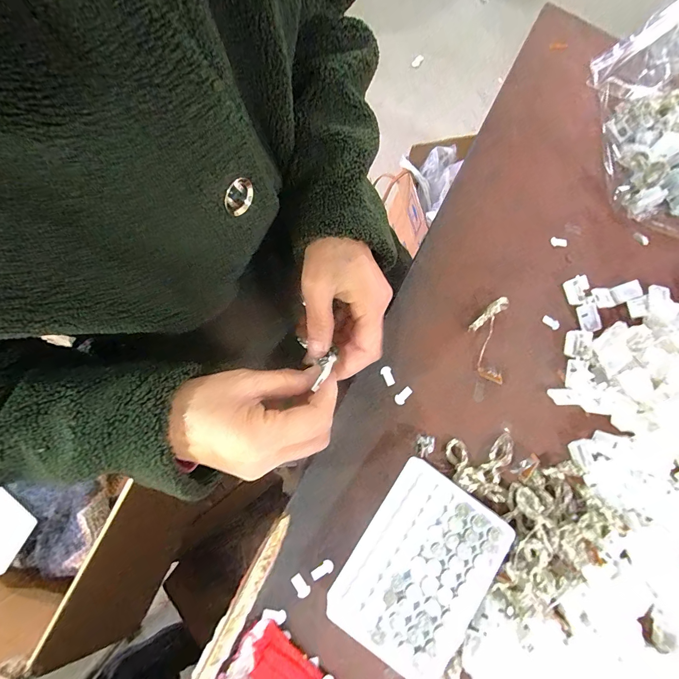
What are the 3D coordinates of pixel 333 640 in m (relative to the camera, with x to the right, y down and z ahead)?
(-0.004, 0.240, 0.279)

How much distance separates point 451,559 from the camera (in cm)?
27.2

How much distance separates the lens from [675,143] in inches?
14.04

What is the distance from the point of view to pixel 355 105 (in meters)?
0.285

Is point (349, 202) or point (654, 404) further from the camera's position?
point (654, 404)

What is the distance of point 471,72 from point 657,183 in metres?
1.396

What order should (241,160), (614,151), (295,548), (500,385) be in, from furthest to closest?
(614,151) → (500,385) → (295,548) → (241,160)

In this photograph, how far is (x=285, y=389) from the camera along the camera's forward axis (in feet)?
0.798

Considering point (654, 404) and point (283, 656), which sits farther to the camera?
point (654, 404)

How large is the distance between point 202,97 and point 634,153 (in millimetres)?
432

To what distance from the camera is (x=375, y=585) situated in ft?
0.872

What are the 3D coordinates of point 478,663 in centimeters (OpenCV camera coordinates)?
(11.1, 25.9, 28.0)

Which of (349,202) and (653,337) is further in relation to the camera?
(653,337)

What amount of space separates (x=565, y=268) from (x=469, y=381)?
163 mm

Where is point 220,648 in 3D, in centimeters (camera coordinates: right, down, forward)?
(-9.0, 23.4, 26.5)

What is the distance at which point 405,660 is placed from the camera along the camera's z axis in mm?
254

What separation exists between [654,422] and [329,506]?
0.980ft

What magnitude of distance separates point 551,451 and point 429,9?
6.243ft

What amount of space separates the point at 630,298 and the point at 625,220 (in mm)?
92

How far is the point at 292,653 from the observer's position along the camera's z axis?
0.267 meters

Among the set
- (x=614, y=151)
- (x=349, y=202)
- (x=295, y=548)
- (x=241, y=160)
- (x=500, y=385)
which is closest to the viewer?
(x=241, y=160)

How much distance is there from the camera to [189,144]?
0.172 m

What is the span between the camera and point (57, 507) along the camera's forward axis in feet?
1.797
